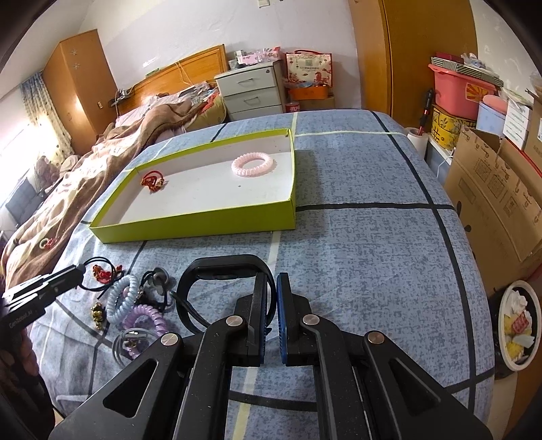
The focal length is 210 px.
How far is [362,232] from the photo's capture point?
16.0 centimetres

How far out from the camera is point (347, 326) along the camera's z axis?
0.116 meters

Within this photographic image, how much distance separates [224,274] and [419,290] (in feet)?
0.446

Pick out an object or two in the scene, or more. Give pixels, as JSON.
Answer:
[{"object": "black band", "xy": [217, 267]}]

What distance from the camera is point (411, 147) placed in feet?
0.756

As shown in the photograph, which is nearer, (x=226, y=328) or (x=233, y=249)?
(x=226, y=328)

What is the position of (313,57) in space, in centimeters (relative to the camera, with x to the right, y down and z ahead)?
(31.5, -122.6, 111.1)

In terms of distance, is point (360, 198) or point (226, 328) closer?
point (226, 328)

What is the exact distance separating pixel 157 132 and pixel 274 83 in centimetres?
78.2

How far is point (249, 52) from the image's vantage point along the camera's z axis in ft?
4.104

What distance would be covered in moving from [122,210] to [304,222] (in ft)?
0.915

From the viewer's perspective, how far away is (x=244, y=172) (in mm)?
245

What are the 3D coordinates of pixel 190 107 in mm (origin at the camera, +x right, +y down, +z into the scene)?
(-532, -807, 1158)

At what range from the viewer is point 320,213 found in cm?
18.4

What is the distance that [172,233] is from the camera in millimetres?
193

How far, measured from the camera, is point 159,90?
1487 millimetres

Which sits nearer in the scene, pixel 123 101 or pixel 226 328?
pixel 226 328

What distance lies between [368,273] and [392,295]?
0.96 inches
